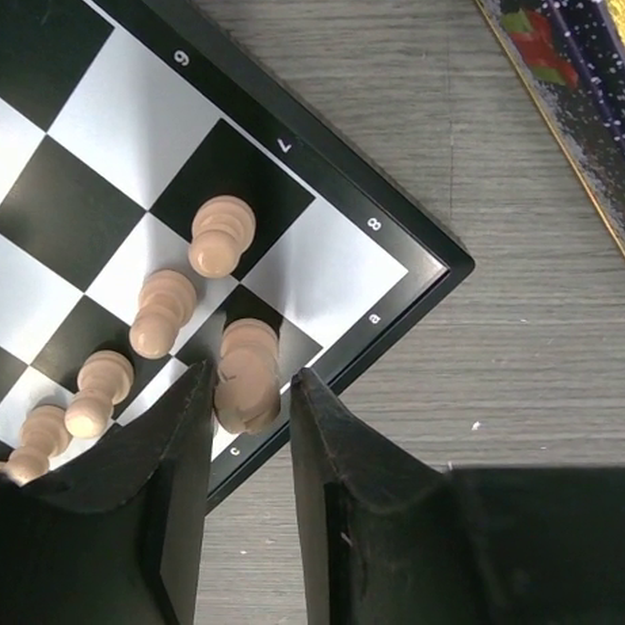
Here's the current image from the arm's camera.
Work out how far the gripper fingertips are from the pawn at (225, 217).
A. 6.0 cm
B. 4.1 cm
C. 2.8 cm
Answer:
B.
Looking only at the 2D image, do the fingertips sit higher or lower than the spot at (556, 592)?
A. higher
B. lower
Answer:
A.
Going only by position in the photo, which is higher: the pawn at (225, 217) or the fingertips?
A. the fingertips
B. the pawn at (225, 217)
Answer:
B.
